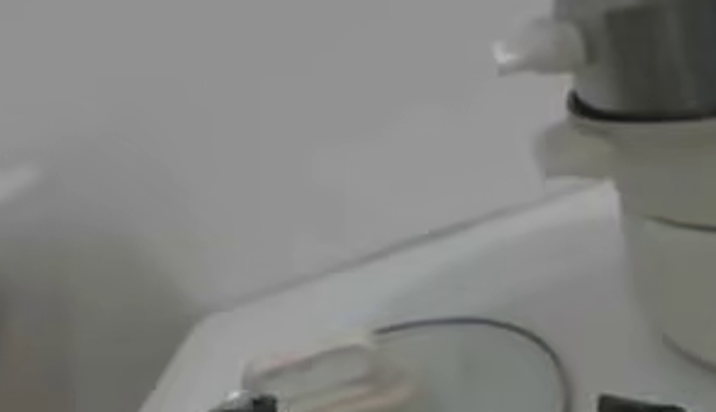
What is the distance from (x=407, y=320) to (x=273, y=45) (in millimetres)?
303

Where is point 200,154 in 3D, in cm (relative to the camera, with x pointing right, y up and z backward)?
(-15.5, 5.0, -80.9)

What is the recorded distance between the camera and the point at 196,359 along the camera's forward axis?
735 millimetres

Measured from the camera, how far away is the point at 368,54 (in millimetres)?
768

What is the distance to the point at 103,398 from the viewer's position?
893 millimetres

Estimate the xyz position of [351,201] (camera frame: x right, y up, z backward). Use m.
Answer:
(-0.005, 0.005, -0.807)

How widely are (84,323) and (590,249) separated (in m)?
0.541

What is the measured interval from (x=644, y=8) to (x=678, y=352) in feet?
0.671

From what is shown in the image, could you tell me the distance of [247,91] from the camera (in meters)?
0.787

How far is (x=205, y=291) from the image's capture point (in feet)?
2.778

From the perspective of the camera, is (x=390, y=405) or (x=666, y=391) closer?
(x=666, y=391)

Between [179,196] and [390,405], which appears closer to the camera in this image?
[390,405]

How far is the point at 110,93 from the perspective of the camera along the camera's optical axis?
2.625ft

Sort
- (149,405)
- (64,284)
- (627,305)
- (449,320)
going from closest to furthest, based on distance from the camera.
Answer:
(627,305), (449,320), (149,405), (64,284)

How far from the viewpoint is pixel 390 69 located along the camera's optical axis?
769 mm

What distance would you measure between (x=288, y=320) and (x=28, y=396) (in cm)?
36.1

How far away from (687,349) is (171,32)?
55.9 centimetres

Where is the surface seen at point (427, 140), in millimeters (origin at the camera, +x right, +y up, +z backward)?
(68, 64, -784)

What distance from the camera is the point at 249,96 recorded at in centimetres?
78.9

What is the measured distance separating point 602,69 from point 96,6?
54.9 centimetres

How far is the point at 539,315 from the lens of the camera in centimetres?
55.7

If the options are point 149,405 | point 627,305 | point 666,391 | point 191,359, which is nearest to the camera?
point 666,391

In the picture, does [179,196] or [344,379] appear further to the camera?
[179,196]
